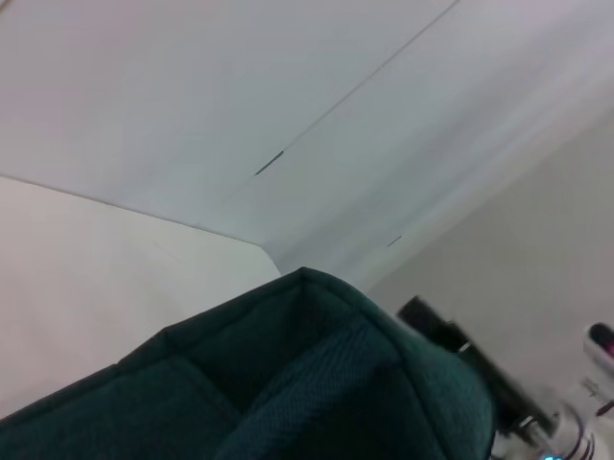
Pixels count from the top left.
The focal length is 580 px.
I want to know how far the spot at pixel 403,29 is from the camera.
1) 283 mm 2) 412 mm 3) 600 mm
3
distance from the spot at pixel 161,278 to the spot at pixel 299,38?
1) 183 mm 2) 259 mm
2
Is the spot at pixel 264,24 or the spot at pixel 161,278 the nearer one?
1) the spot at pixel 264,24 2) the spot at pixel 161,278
1
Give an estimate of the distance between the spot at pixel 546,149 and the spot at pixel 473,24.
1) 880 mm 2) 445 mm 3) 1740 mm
1
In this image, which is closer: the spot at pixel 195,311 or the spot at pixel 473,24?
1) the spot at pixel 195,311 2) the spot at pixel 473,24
1
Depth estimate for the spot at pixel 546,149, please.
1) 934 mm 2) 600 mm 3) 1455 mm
3
